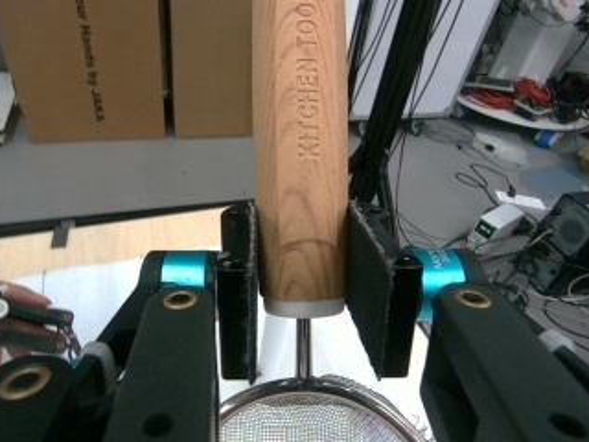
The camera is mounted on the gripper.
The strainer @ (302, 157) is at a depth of 10 cm.
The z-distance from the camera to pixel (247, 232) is 9 cm.
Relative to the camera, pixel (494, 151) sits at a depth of 231 cm.
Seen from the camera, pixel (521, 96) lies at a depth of 242 cm.
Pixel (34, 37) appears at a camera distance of 146 cm.
